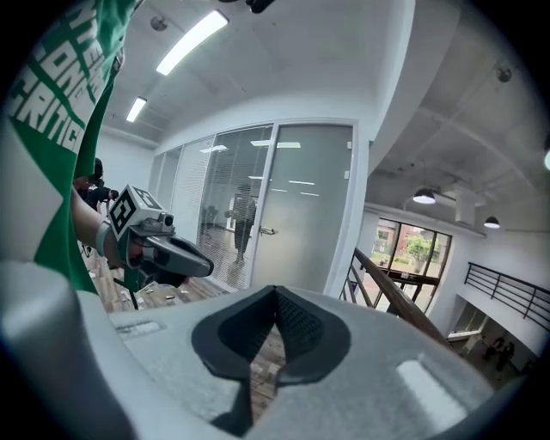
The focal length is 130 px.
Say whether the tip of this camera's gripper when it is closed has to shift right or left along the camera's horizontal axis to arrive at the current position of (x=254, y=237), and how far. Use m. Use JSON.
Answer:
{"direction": "left", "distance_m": 0.254}

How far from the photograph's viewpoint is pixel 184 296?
1.303m

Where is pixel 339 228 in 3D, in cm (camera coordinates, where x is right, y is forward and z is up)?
(61.0, 119.9, -7.7)

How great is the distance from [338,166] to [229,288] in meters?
2.062

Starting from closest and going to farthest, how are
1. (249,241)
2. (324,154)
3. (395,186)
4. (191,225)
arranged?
(324,154)
(249,241)
(191,225)
(395,186)

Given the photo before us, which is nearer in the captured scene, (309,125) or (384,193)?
(309,125)

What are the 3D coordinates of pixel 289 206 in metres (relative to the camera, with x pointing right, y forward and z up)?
(0.136, 1.405, 0.149)

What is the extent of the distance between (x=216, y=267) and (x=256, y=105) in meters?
2.509

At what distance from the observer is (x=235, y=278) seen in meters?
1.654

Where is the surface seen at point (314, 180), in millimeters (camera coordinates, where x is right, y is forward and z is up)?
(392, 1301, 414)

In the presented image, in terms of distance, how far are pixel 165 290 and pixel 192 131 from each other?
115.02 inches

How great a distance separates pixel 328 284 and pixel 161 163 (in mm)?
4505

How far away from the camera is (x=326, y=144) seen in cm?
124.1

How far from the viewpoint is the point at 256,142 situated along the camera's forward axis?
60.93 inches

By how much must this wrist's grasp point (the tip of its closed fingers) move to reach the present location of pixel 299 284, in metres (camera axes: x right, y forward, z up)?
(0.259, 1.231, -0.661)

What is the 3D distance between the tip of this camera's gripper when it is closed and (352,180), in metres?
1.329

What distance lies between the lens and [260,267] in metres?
1.530

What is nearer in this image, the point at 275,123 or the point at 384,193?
the point at 275,123

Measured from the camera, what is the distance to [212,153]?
184.9 cm

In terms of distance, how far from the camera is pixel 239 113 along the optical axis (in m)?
1.664

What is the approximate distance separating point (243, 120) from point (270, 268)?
209.7cm

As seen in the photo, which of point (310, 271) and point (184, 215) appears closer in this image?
point (310, 271)

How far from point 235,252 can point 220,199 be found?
76.6 centimetres

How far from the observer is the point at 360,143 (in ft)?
3.501

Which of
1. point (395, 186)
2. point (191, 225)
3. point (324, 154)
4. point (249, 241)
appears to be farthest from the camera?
point (395, 186)

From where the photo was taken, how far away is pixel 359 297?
345.9cm

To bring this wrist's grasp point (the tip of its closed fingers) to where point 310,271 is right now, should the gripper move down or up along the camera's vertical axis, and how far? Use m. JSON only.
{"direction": "down", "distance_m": 0.493}
